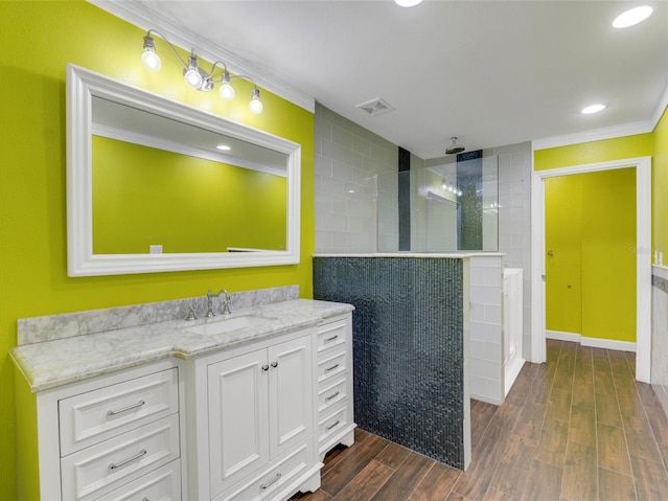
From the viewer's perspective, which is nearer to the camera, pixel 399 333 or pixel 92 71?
pixel 92 71

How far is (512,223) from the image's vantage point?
3.63 m

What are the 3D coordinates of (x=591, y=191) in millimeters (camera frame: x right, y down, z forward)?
(3309, -752, 4120)

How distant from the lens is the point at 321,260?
248 cm

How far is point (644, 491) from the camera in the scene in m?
1.65

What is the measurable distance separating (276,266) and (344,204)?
1001 mm

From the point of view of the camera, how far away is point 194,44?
5.85ft

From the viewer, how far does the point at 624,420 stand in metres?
2.31

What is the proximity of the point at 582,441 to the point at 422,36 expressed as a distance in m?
2.68

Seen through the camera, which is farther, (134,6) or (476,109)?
(476,109)

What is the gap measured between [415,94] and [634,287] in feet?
12.1

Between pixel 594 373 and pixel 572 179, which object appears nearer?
pixel 594 373

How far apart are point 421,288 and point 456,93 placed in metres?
1.57

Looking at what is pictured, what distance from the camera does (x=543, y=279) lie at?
11.4 feet

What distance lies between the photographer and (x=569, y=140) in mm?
3341

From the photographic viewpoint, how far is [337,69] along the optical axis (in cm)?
210

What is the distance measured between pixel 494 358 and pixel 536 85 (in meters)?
2.08

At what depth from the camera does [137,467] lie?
1.16 metres

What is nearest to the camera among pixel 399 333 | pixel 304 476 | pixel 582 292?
pixel 304 476

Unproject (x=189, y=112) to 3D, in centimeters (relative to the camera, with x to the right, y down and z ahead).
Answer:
(-79, -75, 174)

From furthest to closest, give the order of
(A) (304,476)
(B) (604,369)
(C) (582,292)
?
(C) (582,292), (B) (604,369), (A) (304,476)

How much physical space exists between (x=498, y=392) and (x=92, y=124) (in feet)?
10.4

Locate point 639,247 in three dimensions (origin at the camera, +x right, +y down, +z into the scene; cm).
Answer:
(290, -3, 304)
